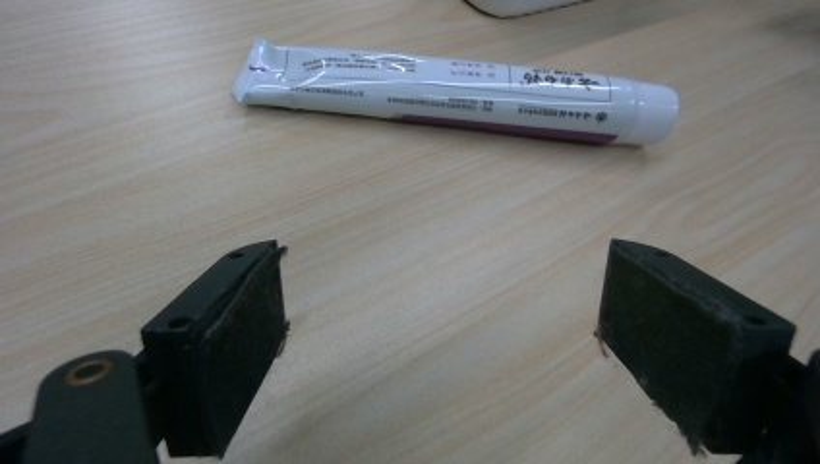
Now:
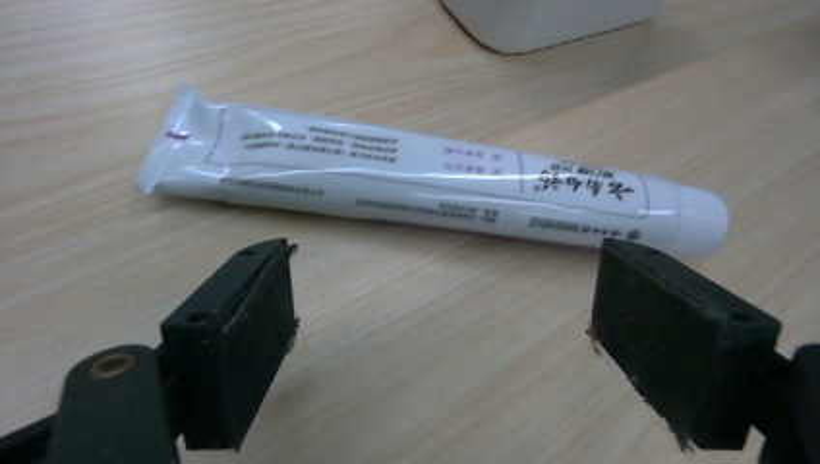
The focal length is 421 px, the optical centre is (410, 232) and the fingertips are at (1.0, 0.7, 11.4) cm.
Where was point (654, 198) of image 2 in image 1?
[616, 88]
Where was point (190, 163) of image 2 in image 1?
[268, 80]
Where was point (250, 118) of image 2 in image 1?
[307, 53]
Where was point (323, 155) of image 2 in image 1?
[362, 69]
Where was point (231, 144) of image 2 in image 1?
[295, 68]
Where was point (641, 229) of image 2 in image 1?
[606, 111]
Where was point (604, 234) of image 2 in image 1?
[577, 118]
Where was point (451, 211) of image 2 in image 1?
[457, 103]
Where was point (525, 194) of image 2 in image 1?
[513, 88]
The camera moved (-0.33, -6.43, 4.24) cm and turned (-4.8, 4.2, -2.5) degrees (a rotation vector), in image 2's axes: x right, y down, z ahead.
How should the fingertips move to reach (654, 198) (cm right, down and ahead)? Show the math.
Match in image 1: (616, 88)
Lens distortion: small
Without the rotation = (616, 88) rotated by (4.8, -4.2, 2.5) degrees = (591, 62)
Disparity in y = 62 - 198 = -136 px
Pixels from centre = 62 - 232 = -170 px
Depth = (focal length × move down - pixels from centre × move ahead) / disparity = (421 × (-6.43) - (-170) × 4.24) / (-136) = (-2707.03 - (-720.8)) / (-136) = -1986.23 / (-136) = 14.6 cm
Right of the camera = (x - centre x) × depth / focal length = (654 - 410) × 14.6 / 421 = 8.5 cm
Down from the camera = (y - centre y) × depth / focal length = (198 - 232) × 14.6 / 421 = -1.2 cm
Offset = (right, down, depth) - fingertips = (8.5, -1.2, 14.6) - (1.0, 0.7, 11.4) = (7.5, -1.9, 3.2) cm
Between the fingers? no
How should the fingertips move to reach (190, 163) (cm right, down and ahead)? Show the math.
Match in image 1: (268, 80)
Lens distortion: small
Without the rotation = (268, 80) rotated by (4.8, -4.2, 2.5) degrees = (235, 27)
Disparity in y = 27 - 163 = -136 px
Pixels from centre = 27 - 232 = -205 px
Depth = (focal length × move down - pixels from centre × move ahead) / disparity = (421 × (-6.43) - (-205) × 4.24) / (-136) = (-2707.03 - (-869.2)) / (-136) = -1837.83 / (-136) = 13.5 cm
Right of the camera = (x - centre x) × depth / focal length = (190 - 410) × 13.5 / 421 = -7.1 cm
Down from the camera = (y - centre y) × depth / focal length = (163 - 232) × 13.5 / 421 = -2.2 cm
Offset = (right, down, depth) - fingertips = (-7.1, -2.2, 13.5) - (1.0, 0.7, 11.4) = (-8.1, -2.9, 2.1) cm
Between the fingers? no
